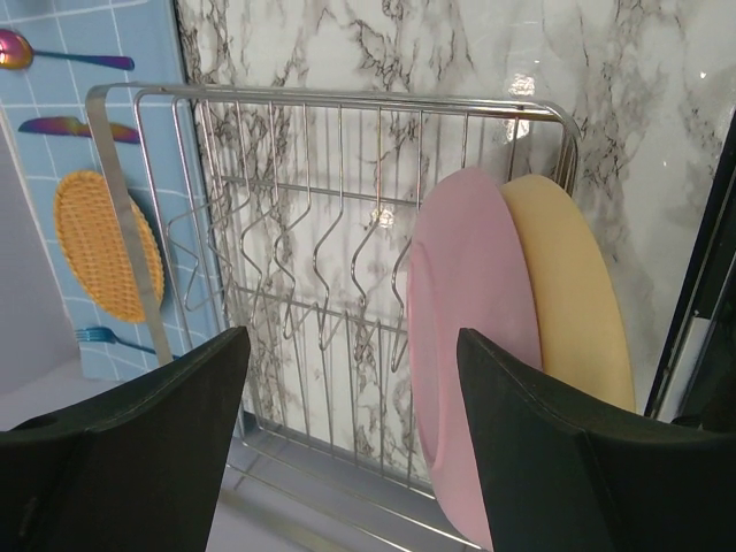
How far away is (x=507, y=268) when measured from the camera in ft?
0.543

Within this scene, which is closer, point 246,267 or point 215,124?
point 215,124

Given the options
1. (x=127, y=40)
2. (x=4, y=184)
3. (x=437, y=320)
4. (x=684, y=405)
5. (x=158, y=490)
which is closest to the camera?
(x=158, y=490)

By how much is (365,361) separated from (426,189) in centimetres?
17.3

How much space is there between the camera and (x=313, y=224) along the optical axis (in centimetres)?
38.7

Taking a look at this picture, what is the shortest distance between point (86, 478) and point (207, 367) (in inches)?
1.89

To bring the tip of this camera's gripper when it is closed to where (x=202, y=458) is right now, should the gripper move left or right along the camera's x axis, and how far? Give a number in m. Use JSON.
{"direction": "left", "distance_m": 0.035}

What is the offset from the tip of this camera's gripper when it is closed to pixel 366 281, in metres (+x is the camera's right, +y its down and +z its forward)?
(0.002, -0.019, 0.234)

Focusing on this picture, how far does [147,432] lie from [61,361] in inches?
29.57

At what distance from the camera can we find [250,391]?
1.687 ft

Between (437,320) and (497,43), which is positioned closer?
(437,320)

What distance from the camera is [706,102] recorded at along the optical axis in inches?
9.36

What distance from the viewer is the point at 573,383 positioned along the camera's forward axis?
14.9 cm

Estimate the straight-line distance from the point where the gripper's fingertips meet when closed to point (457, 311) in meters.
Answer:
0.051

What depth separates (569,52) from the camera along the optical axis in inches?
10.13

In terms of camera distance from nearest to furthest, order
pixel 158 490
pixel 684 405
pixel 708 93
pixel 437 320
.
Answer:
1. pixel 158 490
2. pixel 437 320
3. pixel 708 93
4. pixel 684 405

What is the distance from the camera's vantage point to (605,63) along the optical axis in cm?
25.2

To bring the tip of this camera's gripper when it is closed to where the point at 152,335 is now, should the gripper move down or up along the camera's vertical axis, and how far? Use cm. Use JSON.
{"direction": "down", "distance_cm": 2.7}

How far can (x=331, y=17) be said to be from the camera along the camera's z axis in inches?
12.32

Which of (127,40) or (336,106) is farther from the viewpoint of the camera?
(127,40)

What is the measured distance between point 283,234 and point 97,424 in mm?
334

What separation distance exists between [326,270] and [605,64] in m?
0.253

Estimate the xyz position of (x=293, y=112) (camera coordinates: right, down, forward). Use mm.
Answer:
(-61, -134, 355)

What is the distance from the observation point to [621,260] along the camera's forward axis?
0.936 ft

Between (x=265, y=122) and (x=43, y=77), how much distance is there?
0.975 feet

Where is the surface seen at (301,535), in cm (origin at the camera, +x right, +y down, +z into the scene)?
(-6.7, 24.4, 43.0)

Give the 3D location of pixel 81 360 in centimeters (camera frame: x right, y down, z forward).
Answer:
(-42.6, 11.6, 65.5)
